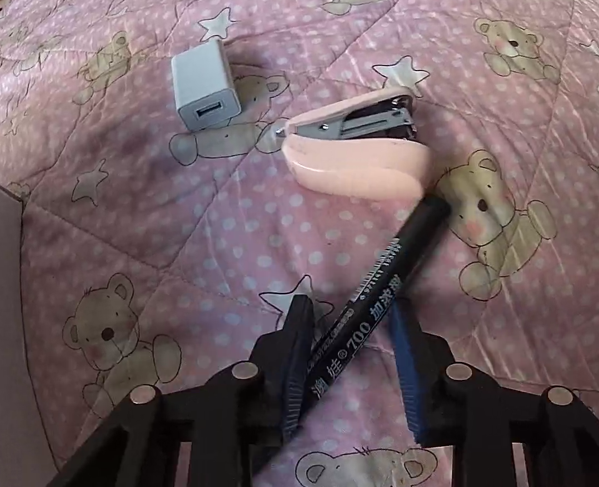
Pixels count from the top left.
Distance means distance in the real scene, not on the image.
From point (143, 308), how far is point (556, 133)? 0.221 meters
closer to camera: point (361, 78) or point (178, 437)? Point (178, 437)
Is point (556, 133) at less than 0.096 meters from the camera? Yes or no? No
